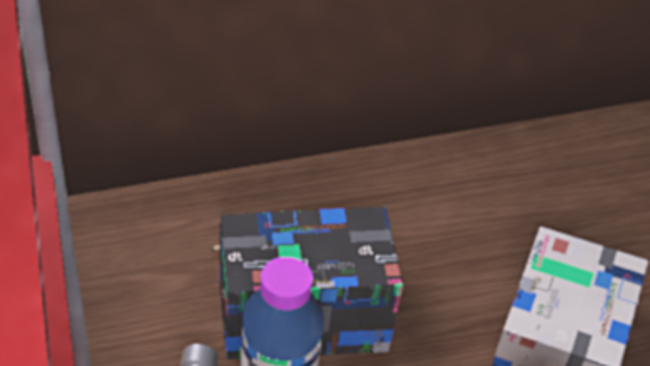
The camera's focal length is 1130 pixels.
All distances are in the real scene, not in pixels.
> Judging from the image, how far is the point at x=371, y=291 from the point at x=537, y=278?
11.6 cm
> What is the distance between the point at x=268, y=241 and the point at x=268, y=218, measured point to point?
2.1 cm
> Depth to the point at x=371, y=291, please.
74.4 cm
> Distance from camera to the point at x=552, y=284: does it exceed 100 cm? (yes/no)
no
